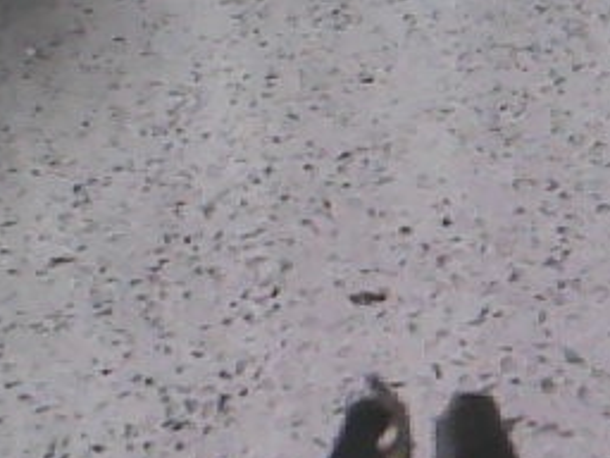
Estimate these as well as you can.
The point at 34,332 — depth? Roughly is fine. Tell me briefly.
196 mm or so.
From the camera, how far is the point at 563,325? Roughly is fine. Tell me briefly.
183 mm from the camera.
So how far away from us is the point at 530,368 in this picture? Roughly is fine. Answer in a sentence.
It's roughly 177 mm from the lens.
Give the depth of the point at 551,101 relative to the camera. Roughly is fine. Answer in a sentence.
I'd estimate 231 mm.
